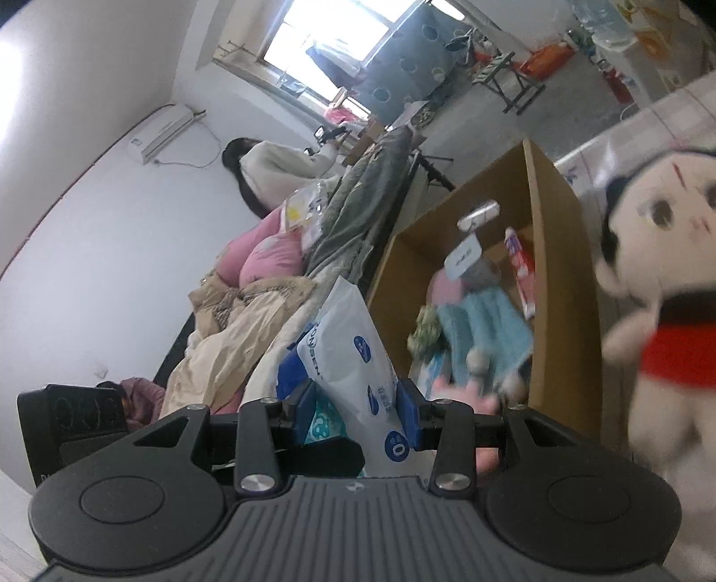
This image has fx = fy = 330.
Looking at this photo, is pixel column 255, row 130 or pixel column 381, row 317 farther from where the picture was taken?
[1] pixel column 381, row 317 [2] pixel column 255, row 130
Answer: [2]
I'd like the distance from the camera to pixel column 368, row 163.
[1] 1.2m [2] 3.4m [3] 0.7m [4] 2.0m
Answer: [1]
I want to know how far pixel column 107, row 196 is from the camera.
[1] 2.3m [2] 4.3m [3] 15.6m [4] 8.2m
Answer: [1]
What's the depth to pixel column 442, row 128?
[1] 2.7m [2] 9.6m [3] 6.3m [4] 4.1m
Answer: [1]
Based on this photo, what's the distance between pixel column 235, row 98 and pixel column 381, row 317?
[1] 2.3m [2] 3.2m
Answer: [2]
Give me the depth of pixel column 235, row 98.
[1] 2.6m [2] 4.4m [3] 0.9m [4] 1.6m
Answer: [1]
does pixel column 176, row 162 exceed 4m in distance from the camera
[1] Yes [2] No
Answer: [2]
